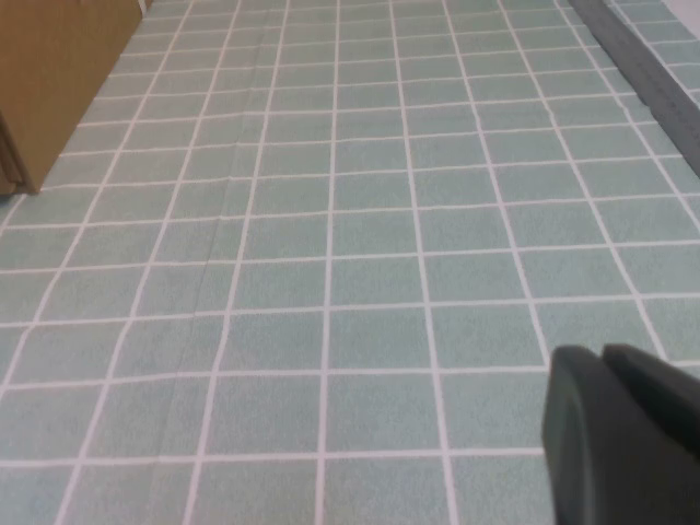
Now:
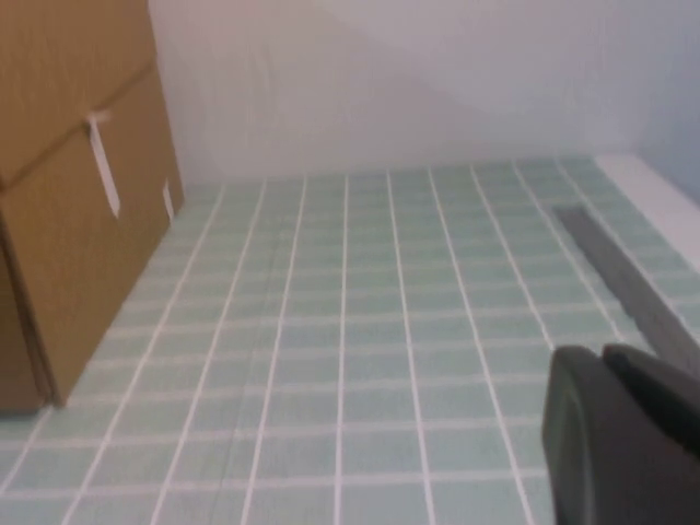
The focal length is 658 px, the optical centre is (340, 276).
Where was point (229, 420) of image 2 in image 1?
[213, 206]
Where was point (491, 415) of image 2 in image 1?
[491, 198]
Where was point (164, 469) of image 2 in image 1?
[147, 250]
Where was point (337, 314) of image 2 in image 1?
[328, 106]
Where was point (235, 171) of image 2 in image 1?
out of view
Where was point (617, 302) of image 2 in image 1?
[632, 90]
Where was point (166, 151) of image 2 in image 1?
out of view
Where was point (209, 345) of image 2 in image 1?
[190, 136]
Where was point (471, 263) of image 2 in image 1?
[476, 54]
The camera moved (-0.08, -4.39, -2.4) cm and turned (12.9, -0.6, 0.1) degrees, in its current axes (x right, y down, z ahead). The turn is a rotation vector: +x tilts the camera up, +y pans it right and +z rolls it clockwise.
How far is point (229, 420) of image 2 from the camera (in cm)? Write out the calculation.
Match in image 1: (213, 206)
Lens distortion: small
Corrected for the turn = (213, 206) rotated by (-12.9, 0.6, -0.1) degrees = (220, 355)
Parallax in y = 355 − 420 = -65 px
Pixels from centre = 355 − 276 = 79 px
Depth = (focal length × move down − pixels from centre × move ahead) / parallax = (658 × (-4.39) − 79 × (-2.4)) / (-65) = (-2888.62 − (-189.6)) / (-65) = -2699.02 / (-65) = 41.5 cm
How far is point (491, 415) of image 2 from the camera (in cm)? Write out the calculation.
Match in image 1: (491, 198)
Lens distortion: small
Corrected for the turn = (491, 198) rotated by (-12.9, 0.6, -0.1) degrees = (498, 347)
Parallax in y = 347 − 415 = -68 px
Pixels from centre = 347 − 276 = 71 px
Depth = (focal length × move down − pixels from centre × move ahead) / parallax = (658 × (-4.39) − 71 × (-2.4)) / (-68) = (-2888.62 − (-170.4)) / (-68) = -2718.22 / (-68) = 40.0 cm
